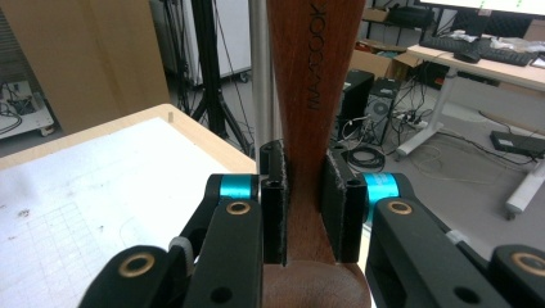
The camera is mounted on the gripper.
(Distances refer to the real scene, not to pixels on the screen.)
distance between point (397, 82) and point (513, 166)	0.82 m.
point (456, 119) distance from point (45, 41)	2.69 m.
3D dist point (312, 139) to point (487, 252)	1.46 m.
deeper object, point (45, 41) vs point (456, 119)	Point (456, 119).
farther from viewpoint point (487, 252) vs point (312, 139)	Point (487, 252).
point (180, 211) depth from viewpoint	0.50 m.
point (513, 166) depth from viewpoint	1.61 m.
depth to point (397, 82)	1.76 m.
